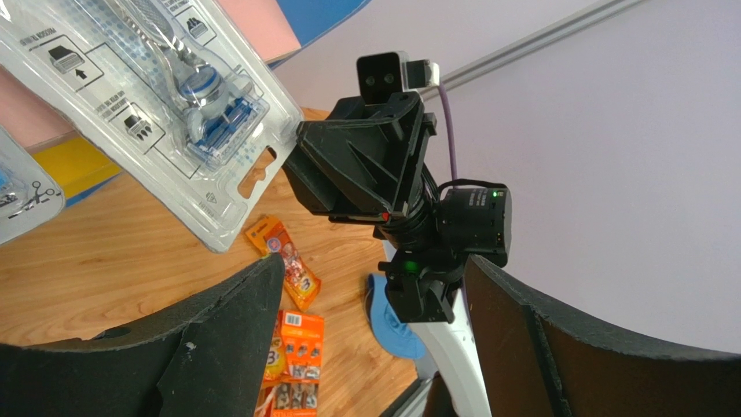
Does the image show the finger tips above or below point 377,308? The finger tips appear above point 377,308 in the image.
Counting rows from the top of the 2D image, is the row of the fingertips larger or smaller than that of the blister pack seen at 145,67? The row number is larger for the fingertips.
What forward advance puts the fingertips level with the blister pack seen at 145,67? Something like 2.1in.
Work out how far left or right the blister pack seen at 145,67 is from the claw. 3.5in left to line up with the blister pack seen at 145,67.
